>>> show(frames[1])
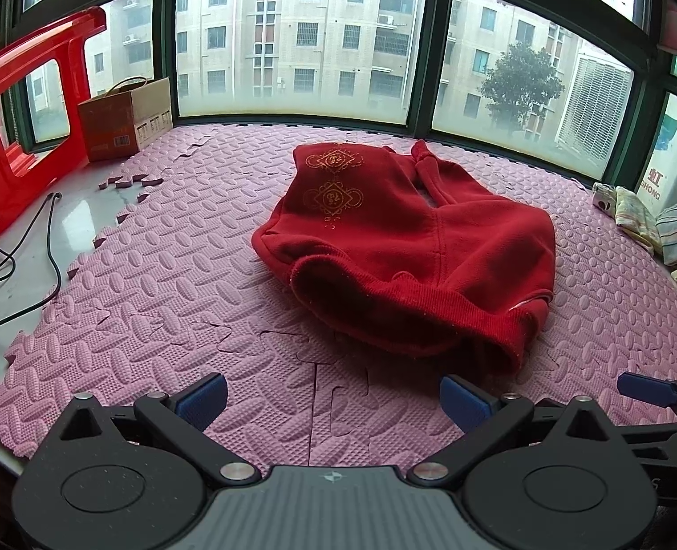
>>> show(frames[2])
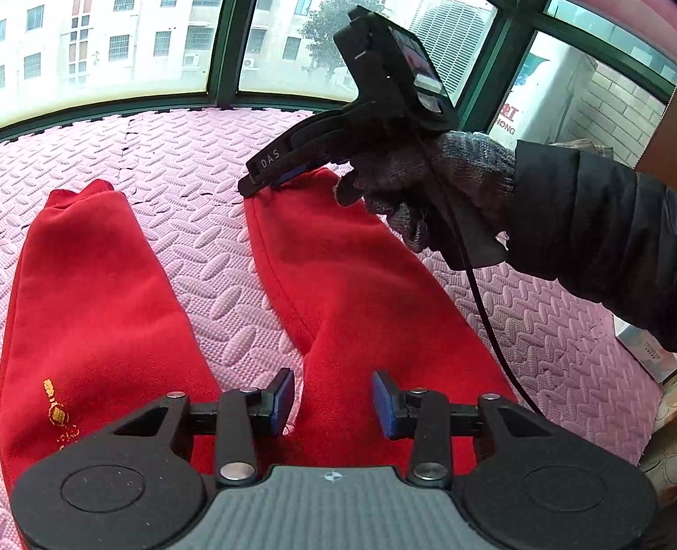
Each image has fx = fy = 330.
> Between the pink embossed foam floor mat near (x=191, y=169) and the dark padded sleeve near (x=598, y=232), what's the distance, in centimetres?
38.4
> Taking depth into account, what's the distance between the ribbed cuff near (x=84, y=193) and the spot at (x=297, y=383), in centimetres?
25.3
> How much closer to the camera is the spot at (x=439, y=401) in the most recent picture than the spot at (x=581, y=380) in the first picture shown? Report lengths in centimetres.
11.9
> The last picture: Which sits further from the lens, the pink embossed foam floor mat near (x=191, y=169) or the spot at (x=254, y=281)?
pink embossed foam floor mat near (x=191, y=169)
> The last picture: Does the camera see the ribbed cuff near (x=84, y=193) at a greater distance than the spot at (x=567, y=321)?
no
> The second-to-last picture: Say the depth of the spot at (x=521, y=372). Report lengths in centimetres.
21.7
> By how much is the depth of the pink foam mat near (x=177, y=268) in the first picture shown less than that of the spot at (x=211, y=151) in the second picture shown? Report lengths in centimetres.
9.7
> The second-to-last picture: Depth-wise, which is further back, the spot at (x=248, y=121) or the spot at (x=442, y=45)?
spot at (x=248, y=121)
